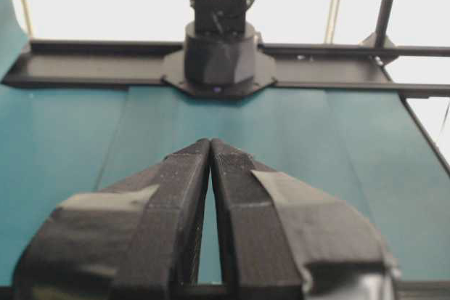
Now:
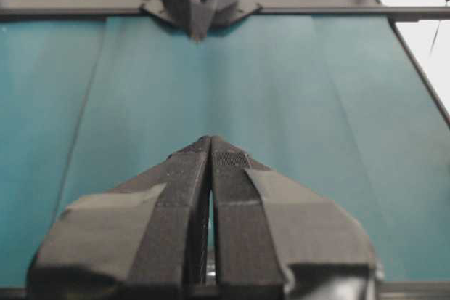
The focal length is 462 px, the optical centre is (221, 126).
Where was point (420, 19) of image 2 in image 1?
[431, 96]
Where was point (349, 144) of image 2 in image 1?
[363, 211]
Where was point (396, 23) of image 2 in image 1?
[407, 99]
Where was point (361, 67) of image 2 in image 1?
[374, 139]
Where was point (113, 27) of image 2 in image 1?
[135, 96]
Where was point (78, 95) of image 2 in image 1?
[97, 156]
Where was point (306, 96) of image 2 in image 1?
[320, 163]
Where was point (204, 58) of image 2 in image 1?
[220, 125]
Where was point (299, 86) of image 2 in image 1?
[313, 154]
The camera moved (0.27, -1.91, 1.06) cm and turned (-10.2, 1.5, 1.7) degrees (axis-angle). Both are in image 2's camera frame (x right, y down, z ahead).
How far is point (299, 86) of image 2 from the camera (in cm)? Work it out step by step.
Same point in image 1: (313, 154)
Lens distortion: small
Without the rotation = (313, 154) rotated by (10.2, -1.5, -1.7) degrees = (301, 69)
Shift in y = 69 - 86 = -17 px
Pixels from centre = 69 - 126 = -57 px
Depth = (focal length × move down - pixels from centre × move ahead) / shift = (462 × (-1.91) - (-57) × 1.06) / (-17) = (-882.42 - (-60.42)) / (-17) = -822 / (-17) = 48.4 cm
